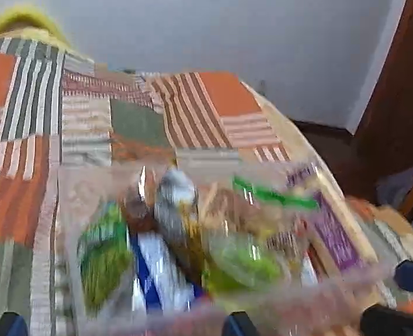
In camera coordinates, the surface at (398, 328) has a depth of 12.1 cm.
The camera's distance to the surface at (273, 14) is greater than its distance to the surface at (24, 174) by 133.5 cm.
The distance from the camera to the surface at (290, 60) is 200.4 cm.
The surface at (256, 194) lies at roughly 27.0 cm from the camera.
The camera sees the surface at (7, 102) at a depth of 57.1 cm.
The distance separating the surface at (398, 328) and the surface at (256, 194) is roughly 16.1 cm.
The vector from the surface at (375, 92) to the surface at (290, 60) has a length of 71.9 cm.
